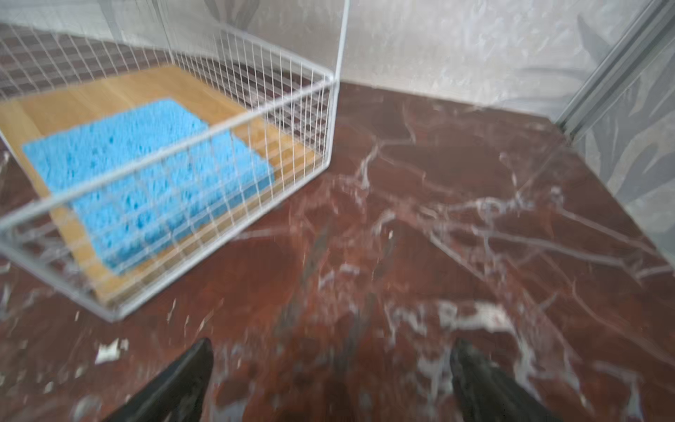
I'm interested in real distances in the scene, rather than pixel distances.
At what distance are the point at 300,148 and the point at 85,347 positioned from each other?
205 millimetres

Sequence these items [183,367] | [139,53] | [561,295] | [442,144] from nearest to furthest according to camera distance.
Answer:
1. [183,367]
2. [561,295]
3. [442,144]
4. [139,53]

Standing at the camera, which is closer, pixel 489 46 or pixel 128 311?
pixel 128 311

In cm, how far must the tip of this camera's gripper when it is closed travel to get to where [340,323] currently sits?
6.2

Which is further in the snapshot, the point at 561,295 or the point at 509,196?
the point at 509,196

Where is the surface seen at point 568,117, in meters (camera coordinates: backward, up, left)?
(-0.389, 0.146, -0.394)

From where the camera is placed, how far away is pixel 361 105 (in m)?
0.34

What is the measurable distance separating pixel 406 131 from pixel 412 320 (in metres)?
0.23

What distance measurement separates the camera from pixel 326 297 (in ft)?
0.53

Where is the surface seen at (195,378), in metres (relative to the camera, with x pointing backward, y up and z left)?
(-0.082, -0.053, 0.046)

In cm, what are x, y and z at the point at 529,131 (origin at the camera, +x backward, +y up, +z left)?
(-33.7, 10.8, -28.6)

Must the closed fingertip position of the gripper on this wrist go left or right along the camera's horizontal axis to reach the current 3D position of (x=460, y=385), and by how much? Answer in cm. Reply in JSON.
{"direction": "right", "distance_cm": 5.0}

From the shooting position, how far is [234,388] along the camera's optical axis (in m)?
0.13

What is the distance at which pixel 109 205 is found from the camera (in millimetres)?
159

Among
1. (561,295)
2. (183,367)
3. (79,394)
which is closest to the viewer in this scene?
(183,367)

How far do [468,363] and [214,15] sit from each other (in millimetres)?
529

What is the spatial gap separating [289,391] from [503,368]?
0.13 meters

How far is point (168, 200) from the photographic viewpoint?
0.539 ft

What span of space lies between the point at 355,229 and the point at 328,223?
0.02 metres

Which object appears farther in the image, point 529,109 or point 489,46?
point 529,109

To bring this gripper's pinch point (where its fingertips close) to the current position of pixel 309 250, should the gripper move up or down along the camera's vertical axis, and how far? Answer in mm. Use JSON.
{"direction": "up", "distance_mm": 23}

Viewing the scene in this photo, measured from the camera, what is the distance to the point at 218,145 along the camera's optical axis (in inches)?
8.18

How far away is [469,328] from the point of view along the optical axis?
158mm

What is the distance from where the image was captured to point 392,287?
0.17 m

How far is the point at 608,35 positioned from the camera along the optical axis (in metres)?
0.33

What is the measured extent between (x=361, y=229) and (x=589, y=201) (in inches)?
10.07

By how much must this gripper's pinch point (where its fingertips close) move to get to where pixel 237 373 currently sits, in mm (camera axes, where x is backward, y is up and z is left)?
(-37, -33, 49)
